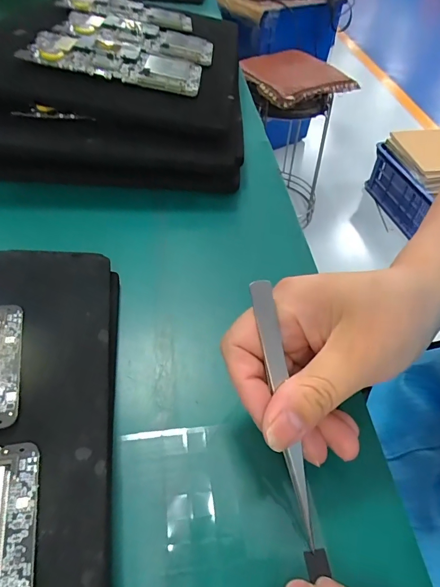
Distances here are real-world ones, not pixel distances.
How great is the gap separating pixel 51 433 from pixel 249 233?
0.709ft

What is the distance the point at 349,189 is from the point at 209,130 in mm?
1748

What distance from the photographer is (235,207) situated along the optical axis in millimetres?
341

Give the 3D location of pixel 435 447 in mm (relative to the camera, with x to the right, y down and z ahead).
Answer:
(135, 96, 244)

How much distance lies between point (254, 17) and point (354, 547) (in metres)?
1.374

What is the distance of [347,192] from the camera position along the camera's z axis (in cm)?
191.8

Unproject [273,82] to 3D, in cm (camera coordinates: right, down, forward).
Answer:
(14.0, -55.4, 102.7)

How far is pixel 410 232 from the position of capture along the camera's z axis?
1.370 metres

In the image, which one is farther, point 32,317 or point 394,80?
point 394,80

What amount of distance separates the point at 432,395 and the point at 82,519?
227mm

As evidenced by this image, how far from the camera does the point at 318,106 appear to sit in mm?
1088

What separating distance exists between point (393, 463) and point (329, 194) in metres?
1.784

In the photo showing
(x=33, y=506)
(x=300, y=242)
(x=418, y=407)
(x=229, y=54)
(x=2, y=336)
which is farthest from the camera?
(x=229, y=54)

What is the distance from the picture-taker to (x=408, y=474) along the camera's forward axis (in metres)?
0.249

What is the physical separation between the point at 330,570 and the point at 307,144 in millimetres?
1752

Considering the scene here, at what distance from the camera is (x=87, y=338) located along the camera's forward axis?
0.216 meters

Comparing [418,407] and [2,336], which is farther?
[418,407]

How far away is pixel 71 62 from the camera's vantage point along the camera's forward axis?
0.331 metres

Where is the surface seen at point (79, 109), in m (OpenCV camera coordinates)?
(-0.115, -0.150, 0.319)

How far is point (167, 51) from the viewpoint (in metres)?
0.389

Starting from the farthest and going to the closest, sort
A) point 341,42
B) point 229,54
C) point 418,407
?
point 341,42
point 229,54
point 418,407

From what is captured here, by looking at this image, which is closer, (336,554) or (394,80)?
(336,554)

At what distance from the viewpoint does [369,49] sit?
2.177m
